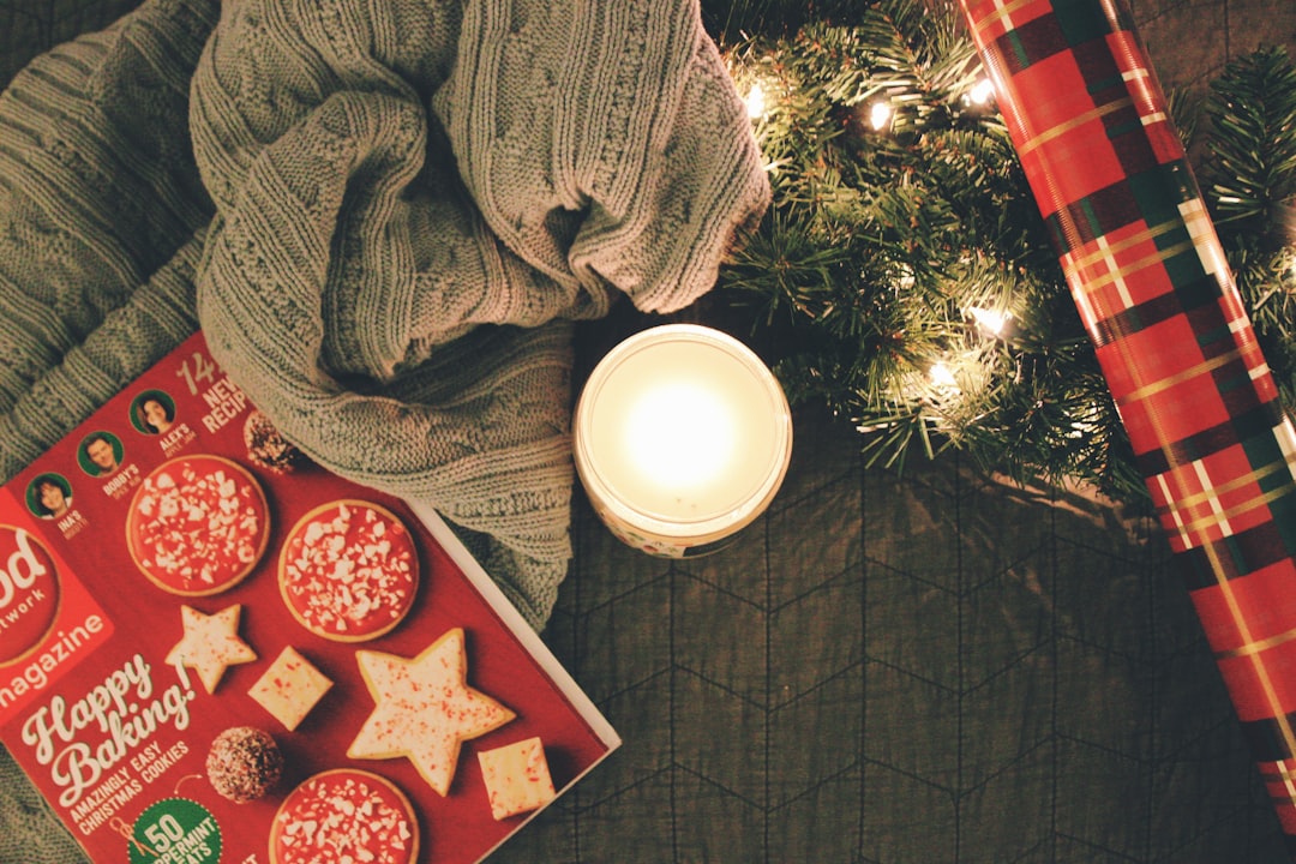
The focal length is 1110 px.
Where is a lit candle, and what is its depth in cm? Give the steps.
Pixel: (681, 438)
Endpoints: (665, 555), (696, 327)
Size in the image = √((696 − 665)² + (555 − 327)²) = 230 px
Physical size ≈ 9.6 cm
Distance = focal length × physical size / size in the image = 1110 × 9.6 / 230 = 46.3 cm
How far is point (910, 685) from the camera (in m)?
0.508
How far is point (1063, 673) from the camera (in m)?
0.508
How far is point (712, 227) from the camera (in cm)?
42.5
